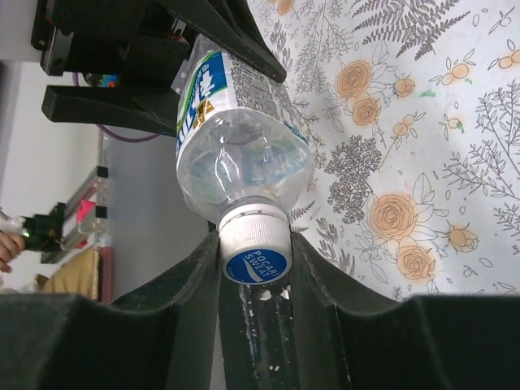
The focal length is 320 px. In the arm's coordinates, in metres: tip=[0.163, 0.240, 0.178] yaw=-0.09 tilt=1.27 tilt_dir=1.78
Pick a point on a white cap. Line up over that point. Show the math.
White cap: pixel (253, 231)
Where the gripper would land: (257, 239)
Offset right in the picture: about 0.012 m
Offset up in the picture: about 0.001 m
Picture right, in the arm's axes = (cos(yaw), sin(yaw)) = (cos(-0.09), sin(-0.09)) = (0.996, -0.090)
Picture up, in the arm's axes = (-sin(yaw), cos(yaw)) = (0.090, 0.996)
Move = offset right * picture right + offset up * picture up = 0.012 * (0.996, -0.090) + 0.001 * (0.090, 0.996) = (0.012, 0.000) m
Target = tip + move = (0.163, 0.240) + (0.012, 0.000) = (0.175, 0.240) m
Length of the move = sqrt(0.012^2 + 0.000^2) = 0.012 m
Lined up to begin with (within 0.02 m)? 0.012 < 0.02, so yes
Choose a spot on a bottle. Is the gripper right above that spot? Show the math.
Bottle: pixel (246, 162)
Where the gripper would land: (257, 239)
Offset right in the picture: about 0.000 m
Offset up in the picture: about 0.036 m
Picture right, in the arm's axes = (cos(yaw), sin(yaw)) = (cos(-0.09), sin(-0.09)) = (0.996, -0.090)
Picture up, in the arm's axes = (-sin(yaw), cos(yaw)) = (0.090, 0.996)
Move = offset right * picture right + offset up * picture up = 0.000 * (0.996, -0.090) + 0.036 * (0.090, 0.996) = (0.003, 0.036) m
Target = tip + move = (0.163, 0.240) + (0.003, 0.036) = (0.166, 0.276) m
Length of the move = sqrt(0.003^2 + 0.036^2) = 0.036 m
Lined up (within 0.02 m)? 0.036 >= 0.02, so no
